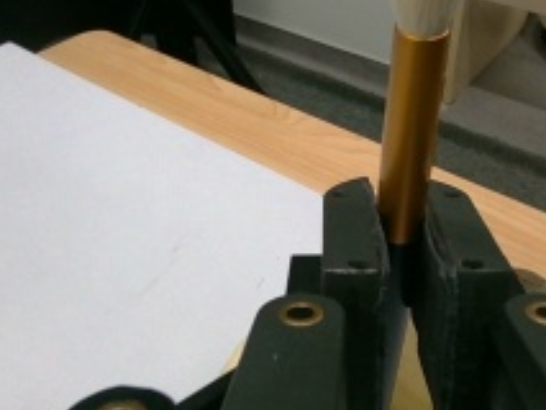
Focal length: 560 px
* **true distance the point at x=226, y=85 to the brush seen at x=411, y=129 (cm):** 48.1
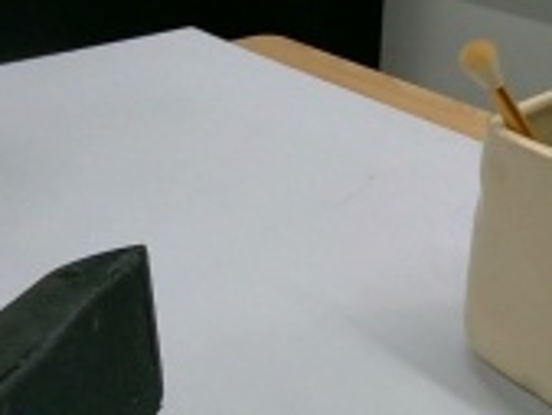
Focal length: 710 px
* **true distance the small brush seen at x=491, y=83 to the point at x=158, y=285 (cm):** 19.2
